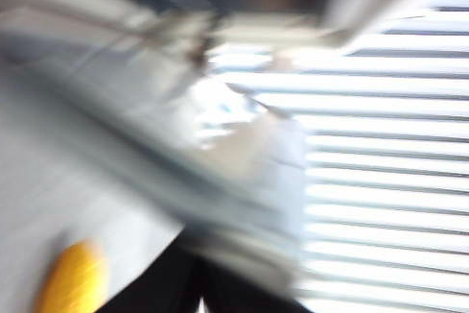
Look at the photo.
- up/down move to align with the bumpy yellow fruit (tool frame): down: 14.3 cm
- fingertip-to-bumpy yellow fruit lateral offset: left: 9.4 cm
